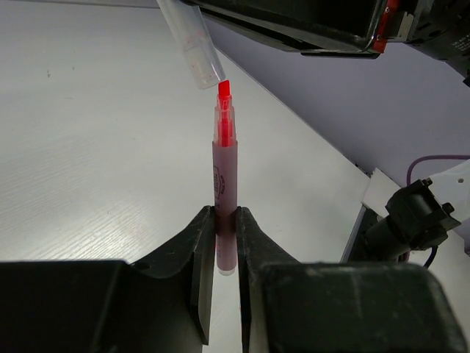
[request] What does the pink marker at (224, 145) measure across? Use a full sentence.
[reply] In reality, the pink marker at (224, 145) is 1.0 centimeters wide.
